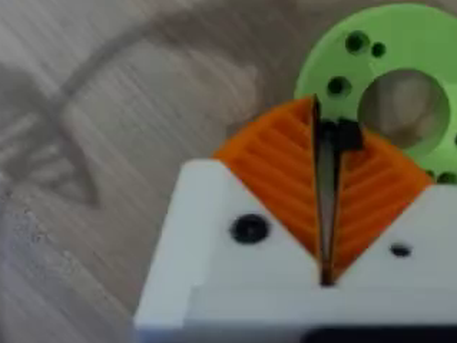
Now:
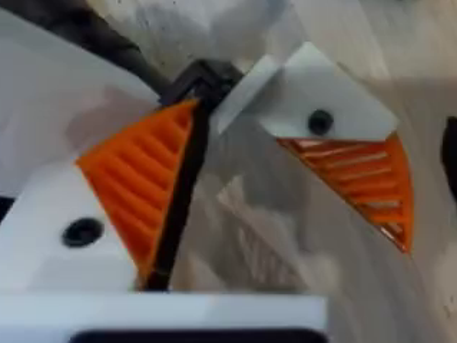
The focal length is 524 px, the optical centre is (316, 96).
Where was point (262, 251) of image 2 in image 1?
out of view
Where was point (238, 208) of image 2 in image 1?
out of view
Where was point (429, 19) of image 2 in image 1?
out of view
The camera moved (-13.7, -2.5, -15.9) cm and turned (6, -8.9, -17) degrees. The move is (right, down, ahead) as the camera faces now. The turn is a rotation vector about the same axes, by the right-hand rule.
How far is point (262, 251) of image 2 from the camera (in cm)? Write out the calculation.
In image 1: out of view, so can't triangulate
Depth: about 40.2 cm
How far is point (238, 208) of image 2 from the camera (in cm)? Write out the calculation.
In image 1: out of view, so can't triangulate
Depth: about 40.3 cm
